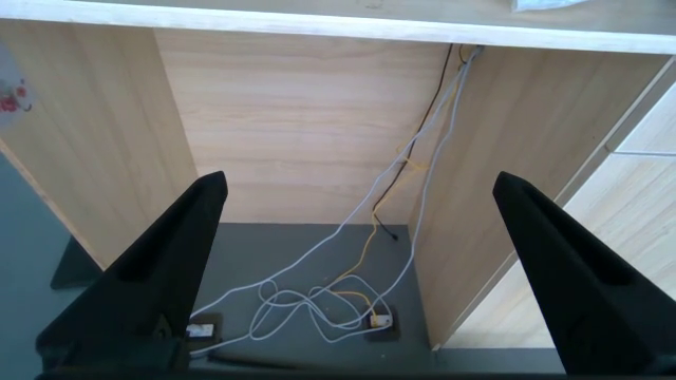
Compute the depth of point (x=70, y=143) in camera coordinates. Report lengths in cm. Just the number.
57.1
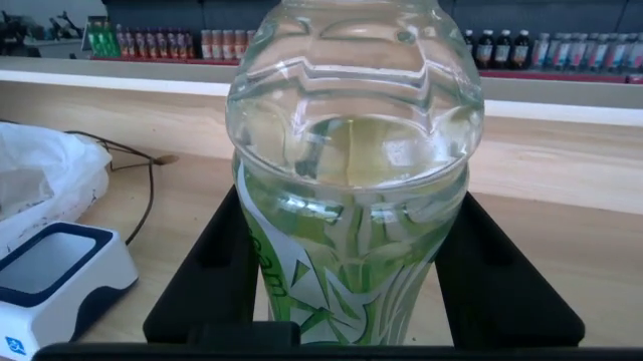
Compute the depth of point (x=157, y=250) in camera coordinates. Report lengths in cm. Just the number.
39.6
